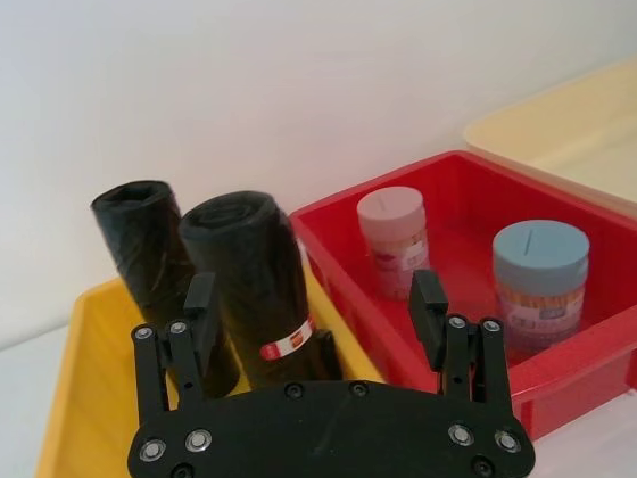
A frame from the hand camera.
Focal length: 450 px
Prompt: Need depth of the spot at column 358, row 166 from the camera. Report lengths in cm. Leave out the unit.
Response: 49.6

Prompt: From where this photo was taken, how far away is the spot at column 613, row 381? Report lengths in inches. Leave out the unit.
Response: 9.7

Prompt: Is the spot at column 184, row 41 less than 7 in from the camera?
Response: No

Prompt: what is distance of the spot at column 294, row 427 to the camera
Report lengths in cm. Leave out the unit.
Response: 10.9

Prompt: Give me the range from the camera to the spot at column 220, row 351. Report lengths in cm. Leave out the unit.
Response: 29.7

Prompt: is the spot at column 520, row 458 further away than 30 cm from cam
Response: No

